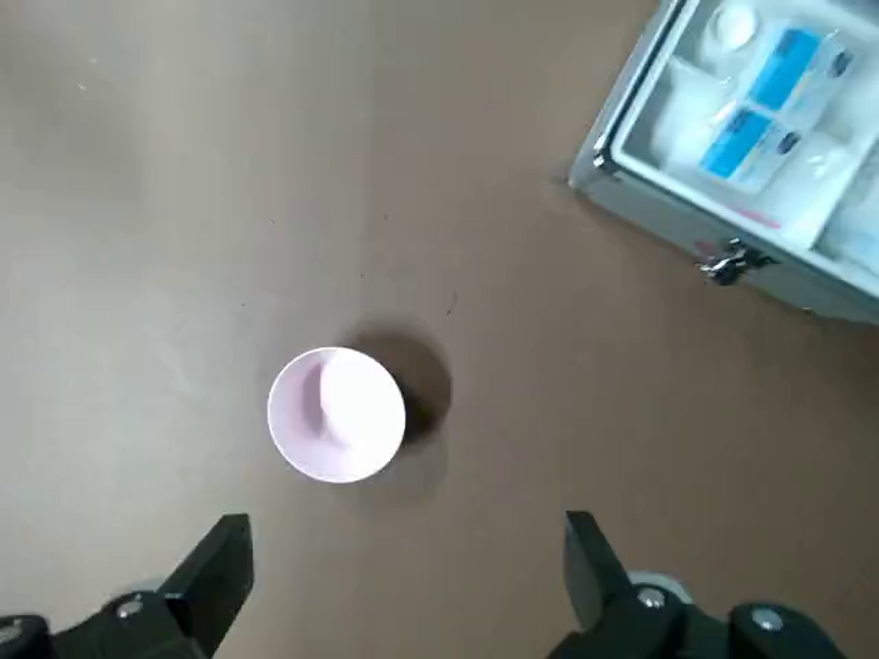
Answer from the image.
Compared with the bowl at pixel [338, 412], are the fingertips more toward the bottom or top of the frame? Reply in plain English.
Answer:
The fingertips are closer to the bottom edge than the bowl at pixel [338, 412].
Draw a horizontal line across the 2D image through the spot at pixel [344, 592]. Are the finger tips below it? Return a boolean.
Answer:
False.
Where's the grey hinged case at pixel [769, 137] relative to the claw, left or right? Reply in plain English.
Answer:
Easy: right.
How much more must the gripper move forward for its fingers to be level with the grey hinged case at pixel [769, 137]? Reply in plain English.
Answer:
About 21 centimetres.
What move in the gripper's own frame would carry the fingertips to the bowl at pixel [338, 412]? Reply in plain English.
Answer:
In the end effector's own frame, reaching the bowl at pixel [338, 412] takes a move of 9 centimetres left, 6 centimetres down and 34 centimetres forward.
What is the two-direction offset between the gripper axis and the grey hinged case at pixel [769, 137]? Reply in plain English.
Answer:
It's 22 centimetres right and 16 centimetres up in the gripper's frame.
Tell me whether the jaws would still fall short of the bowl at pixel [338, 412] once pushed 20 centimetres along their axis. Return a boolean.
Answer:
True
